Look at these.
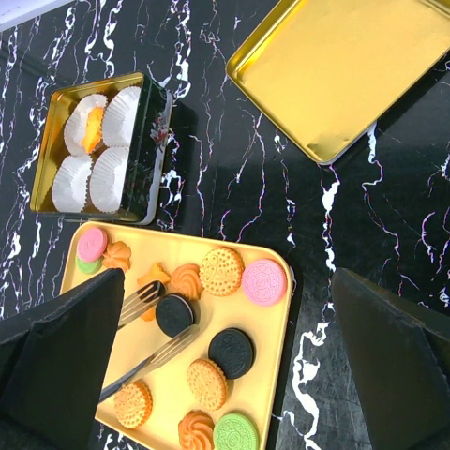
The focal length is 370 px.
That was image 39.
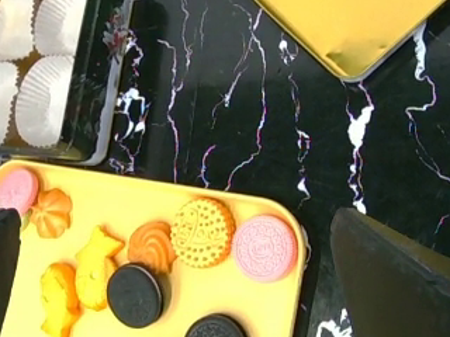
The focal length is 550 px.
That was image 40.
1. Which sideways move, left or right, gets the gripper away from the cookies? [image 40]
left
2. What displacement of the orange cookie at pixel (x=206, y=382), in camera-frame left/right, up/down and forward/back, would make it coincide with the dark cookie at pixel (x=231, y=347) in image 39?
right 0.024 metres, up 0.032 metres and forward 0.003 metres
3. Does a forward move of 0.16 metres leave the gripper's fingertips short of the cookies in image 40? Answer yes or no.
no
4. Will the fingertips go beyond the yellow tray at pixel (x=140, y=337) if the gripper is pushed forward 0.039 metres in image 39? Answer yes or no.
no
